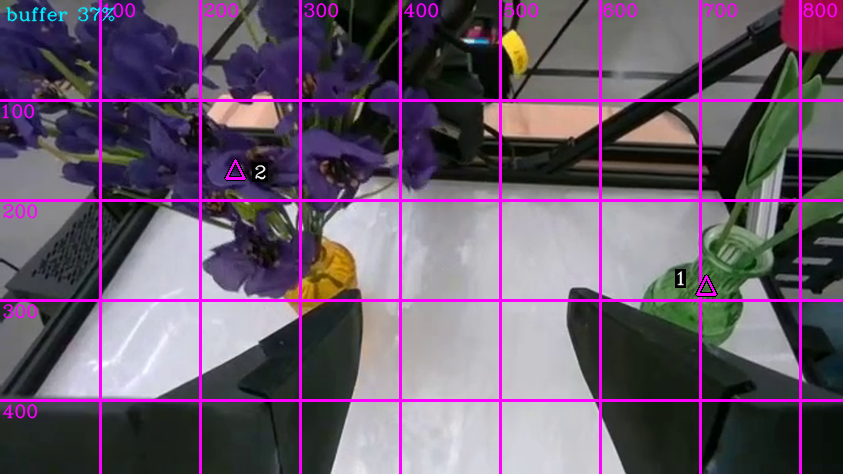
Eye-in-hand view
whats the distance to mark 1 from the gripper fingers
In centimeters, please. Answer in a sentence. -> Distance is 31.7 centimeters.
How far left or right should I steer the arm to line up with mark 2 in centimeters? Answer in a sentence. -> It's 8.0 centimeters to the left.
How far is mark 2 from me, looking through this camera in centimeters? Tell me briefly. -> About 15.5 centimeters from the camera.
